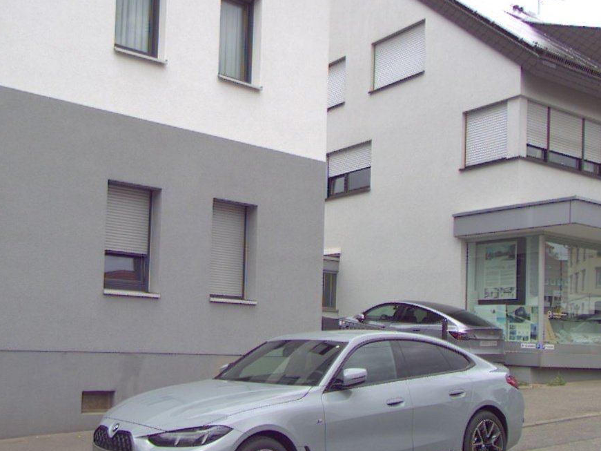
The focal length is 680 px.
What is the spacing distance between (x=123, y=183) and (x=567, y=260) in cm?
1267

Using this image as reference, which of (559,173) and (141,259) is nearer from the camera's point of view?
(141,259)

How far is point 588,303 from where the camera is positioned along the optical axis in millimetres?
22210

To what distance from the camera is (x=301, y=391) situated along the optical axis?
556 cm

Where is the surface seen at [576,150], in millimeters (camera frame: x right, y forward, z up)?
(6702, 19012, 1723)

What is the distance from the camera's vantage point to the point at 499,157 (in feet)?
57.3

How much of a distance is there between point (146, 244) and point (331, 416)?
4.94m

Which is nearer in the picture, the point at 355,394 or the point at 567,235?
the point at 355,394

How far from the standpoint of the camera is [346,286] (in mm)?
20771

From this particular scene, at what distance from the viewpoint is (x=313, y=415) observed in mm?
5566

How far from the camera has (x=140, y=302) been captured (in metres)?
9.25

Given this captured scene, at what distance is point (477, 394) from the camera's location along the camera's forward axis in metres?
7.03

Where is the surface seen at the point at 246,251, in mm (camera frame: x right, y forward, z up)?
(-874, 10781, -382)

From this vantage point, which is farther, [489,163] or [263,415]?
[489,163]

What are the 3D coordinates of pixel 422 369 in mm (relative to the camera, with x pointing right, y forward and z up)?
(1127, 6681, -1316)

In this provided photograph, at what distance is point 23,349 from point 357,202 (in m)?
13.9

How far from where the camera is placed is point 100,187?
8.99 metres

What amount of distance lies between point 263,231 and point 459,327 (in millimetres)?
6329

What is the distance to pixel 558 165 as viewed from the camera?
18355mm

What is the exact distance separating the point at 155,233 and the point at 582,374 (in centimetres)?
1167

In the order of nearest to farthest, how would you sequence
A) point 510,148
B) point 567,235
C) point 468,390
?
point 468,390, point 510,148, point 567,235

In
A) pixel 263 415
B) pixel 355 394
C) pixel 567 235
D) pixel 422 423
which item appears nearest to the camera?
pixel 263 415

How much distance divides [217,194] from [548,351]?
9.78 metres
